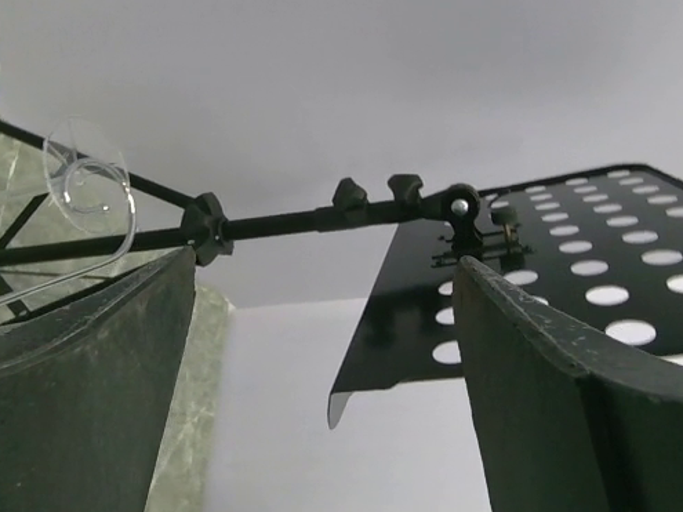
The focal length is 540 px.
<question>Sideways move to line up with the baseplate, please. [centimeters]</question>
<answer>right: 19.5 centimetres</answer>
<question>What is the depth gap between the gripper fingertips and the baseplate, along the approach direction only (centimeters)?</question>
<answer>11.6 centimetres</answer>
